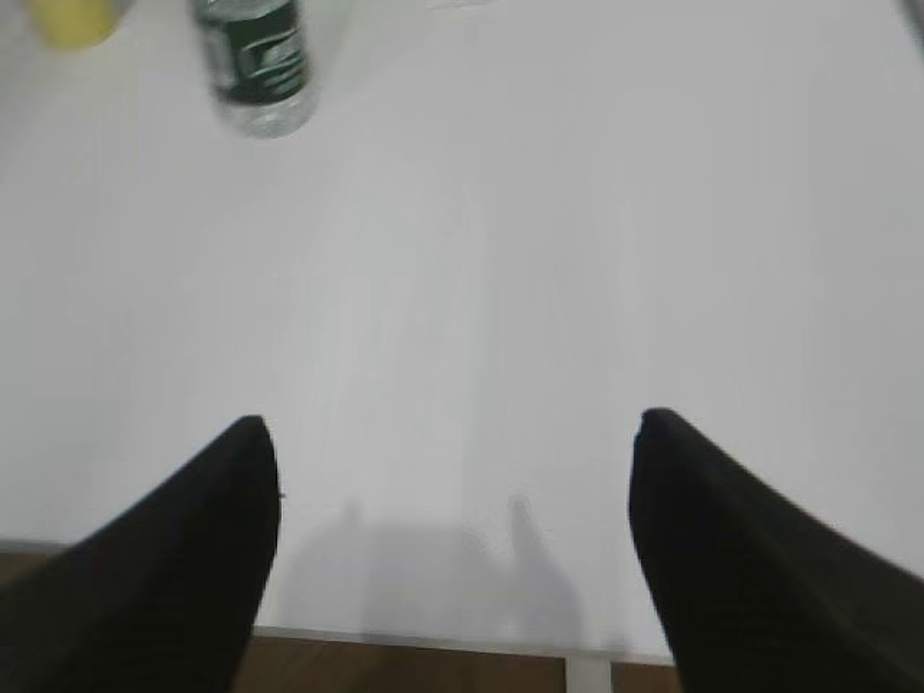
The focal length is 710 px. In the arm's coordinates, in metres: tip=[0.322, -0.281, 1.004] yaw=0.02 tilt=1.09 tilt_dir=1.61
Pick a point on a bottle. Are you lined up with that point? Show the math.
Bottle: at (257, 61)
Spot straight below the gripper: (471, 687)
Gap right in the picture ≈ -0.105 m
Gap up in the picture ≈ 0.294 m
Picture right, in the arm's axes = (cos(yaw), sin(yaw)) = (cos(0.02), sin(0.02)) = (1.000, 0.020)
Picture up, in the arm's axes = (-sin(yaw), cos(yaw)) = (-0.020, 1.000)
Move = gap right * picture right + gap up * picture up = -0.105 * (1.000, 0.020) + 0.294 * (-0.020, 1.000) = (-0.111, 0.292) m
Target = tip + move = (0.322, -0.281) + (-0.111, 0.292) = (0.211, 0.011) m
Length of the move = sqrt((-0.111)^2 + 0.292^2) = 0.312 m
Lined up (within 0.02 m)? 0.312 >= 0.02, so no
